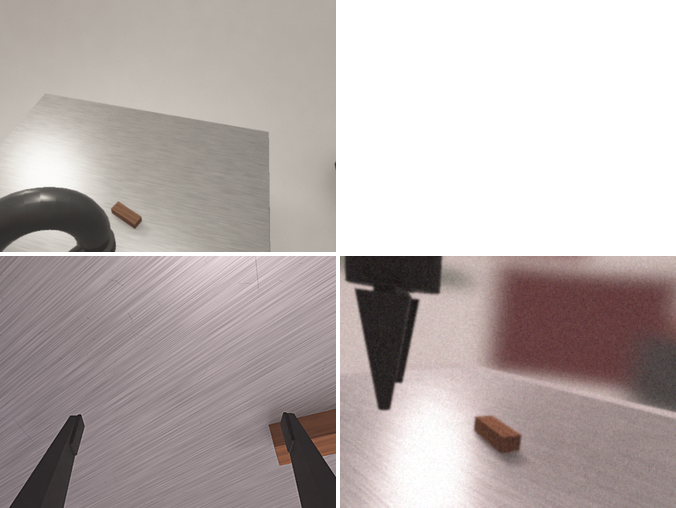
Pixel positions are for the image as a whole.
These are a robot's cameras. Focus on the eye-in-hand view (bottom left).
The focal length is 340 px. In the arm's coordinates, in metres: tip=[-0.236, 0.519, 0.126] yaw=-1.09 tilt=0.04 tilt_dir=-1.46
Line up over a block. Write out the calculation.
Block: at (334, 430)
Going straight down, the gripper lands at: (177, 296)
Gap right in the image ≈ 0.141 m
Gap up in the image ≈ -0.128 m
Image right, in the arm's axes = (cos(yaw), sin(yaw)) = (cos(-1.09), sin(-1.09)) = (0.462, -0.887)
Image up, in the arm's axes = (-sin(yaw), cos(yaw)) = (0.887, 0.462)
Move = gap right × image right + gap up × image up = 0.141 × (0.462, -0.887) + (-0.128) × (0.887, 0.462) = (-0.048, -0.184) m
Target = tip + move = (-0.236, 0.519) + (-0.048, -0.184) = (-0.284, 0.335) m
Distance to move = √((-0.048)² + (-0.184)²) = 0.190 m
Lined up before the move (within 0.02 m)? 0.190 ≥ 0.02, so no
